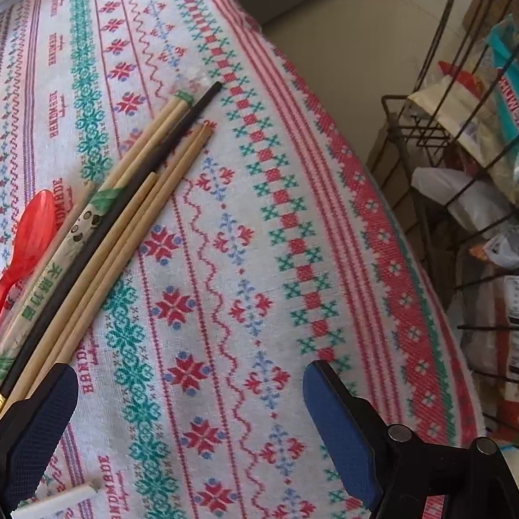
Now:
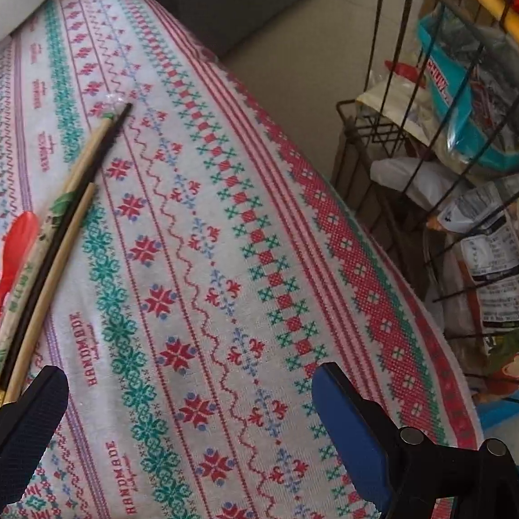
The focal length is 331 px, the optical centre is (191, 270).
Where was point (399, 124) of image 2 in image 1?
[452, 134]
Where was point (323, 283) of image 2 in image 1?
[364, 312]
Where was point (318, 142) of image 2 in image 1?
[349, 131]
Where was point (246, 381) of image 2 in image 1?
[263, 412]
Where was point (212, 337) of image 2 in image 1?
[231, 357]
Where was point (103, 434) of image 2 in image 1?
[96, 446]
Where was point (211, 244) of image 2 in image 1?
[241, 247]
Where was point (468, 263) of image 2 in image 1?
[508, 302]
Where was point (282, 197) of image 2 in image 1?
[328, 199]
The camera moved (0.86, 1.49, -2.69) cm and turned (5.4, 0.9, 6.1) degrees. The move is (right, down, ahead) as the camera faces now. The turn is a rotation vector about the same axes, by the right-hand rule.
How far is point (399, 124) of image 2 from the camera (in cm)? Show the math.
Same point in image 1: (452, 134)
Lens distortion: too large to triangulate
Depth ≈ 20.7 cm
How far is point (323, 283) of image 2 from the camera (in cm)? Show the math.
Same point in image 1: (364, 312)
Lens distortion: too large to triangulate
Depth ≈ 14.8 cm
